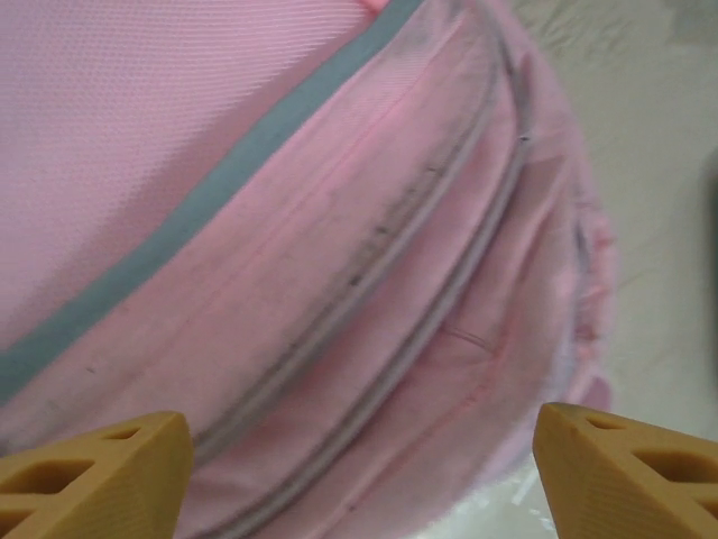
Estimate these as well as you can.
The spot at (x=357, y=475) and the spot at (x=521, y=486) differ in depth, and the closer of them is the spot at (x=357, y=475).
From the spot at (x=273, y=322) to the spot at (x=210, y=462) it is 0.042m.
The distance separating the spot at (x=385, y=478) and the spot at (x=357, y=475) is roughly 0.008m.
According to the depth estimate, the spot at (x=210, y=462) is 0.120m from the camera.
